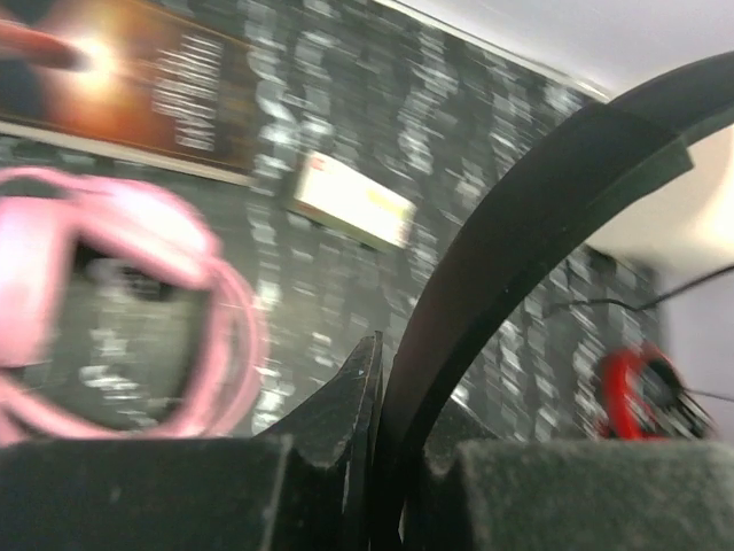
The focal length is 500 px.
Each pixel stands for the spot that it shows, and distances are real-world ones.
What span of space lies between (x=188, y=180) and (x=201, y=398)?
7.42 inches

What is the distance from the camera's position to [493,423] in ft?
2.004

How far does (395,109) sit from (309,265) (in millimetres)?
229

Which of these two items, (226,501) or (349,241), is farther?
(349,241)

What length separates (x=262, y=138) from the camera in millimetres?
489

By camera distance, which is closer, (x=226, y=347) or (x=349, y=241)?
(x=226, y=347)

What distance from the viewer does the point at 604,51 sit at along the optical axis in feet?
2.341

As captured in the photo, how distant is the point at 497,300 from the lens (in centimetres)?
6.4

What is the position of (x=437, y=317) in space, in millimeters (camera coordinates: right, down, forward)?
(11, 6, 75)

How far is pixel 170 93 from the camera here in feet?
1.434

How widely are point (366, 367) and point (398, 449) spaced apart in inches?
1.63

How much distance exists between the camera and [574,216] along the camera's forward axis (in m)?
0.059

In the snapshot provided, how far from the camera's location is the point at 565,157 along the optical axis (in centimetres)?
6.8

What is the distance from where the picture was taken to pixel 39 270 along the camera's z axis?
0.307m

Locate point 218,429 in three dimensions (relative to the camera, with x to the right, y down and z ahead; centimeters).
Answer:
(-12.6, 13.2, 42.9)

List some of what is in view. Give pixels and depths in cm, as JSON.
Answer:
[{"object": "pink headphones", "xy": [20, 276], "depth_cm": 29.6}, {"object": "black headphones", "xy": [557, 172], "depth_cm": 6.7}]

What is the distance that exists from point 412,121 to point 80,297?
406 mm
